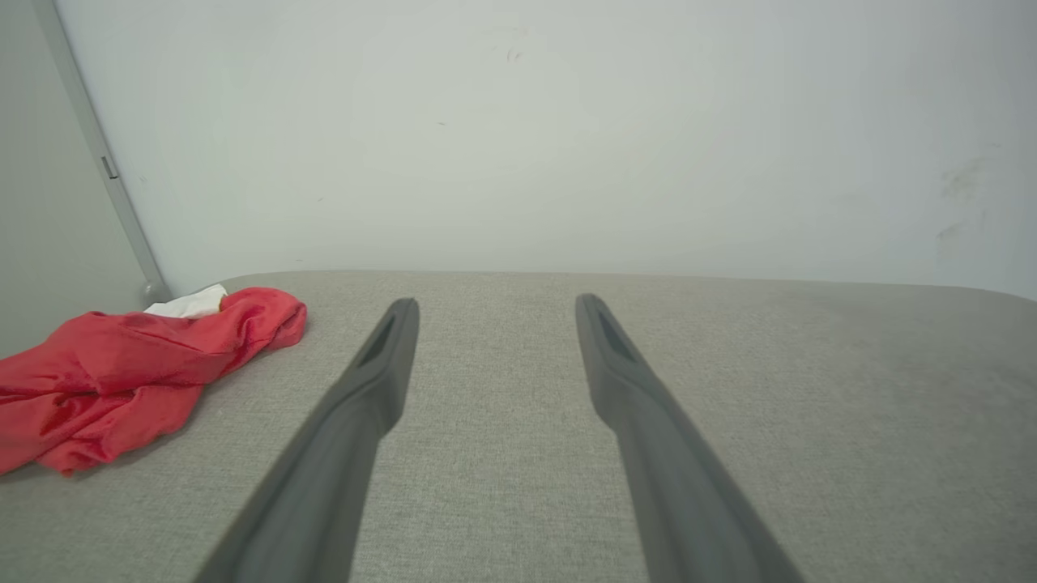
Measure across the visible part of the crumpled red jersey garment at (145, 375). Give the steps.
Real span ≈ 8.5 cm
Endpoints: (118, 315), (172, 433)
Span in the image = sqrt((172 - 118)^2 + (433 - 315)^2) = 130 px
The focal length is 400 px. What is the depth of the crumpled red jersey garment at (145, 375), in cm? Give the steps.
Depth = focal length * real span / span in the image = 400 * 8.5 / 130 = 26.2 cm
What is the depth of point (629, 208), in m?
0.650
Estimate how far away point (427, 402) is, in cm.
28.6
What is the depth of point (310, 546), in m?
0.054
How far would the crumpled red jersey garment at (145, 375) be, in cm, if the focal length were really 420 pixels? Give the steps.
Depth = focal length * real span / span in the image = 420 * 8.5 / 130 = 27.5 cm
